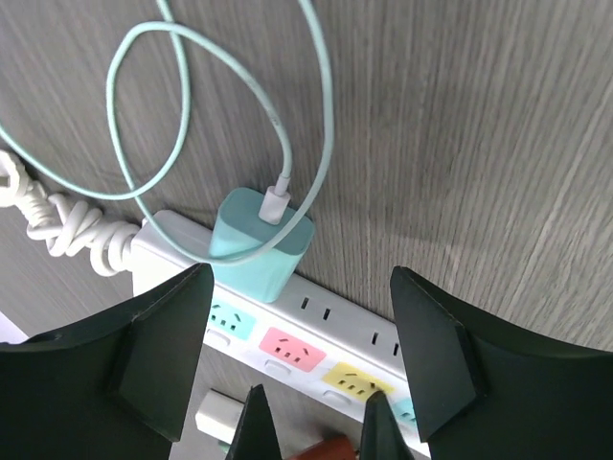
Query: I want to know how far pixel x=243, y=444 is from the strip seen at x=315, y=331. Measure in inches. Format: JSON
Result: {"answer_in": 4.3}
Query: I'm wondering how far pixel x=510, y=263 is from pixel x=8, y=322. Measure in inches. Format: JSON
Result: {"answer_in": 23.3}
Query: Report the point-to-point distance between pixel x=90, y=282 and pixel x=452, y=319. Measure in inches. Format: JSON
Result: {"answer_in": 12.5}
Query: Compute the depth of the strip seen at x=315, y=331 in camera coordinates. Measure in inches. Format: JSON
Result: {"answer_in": 7.6}
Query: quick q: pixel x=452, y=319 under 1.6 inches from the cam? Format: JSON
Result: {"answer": false}
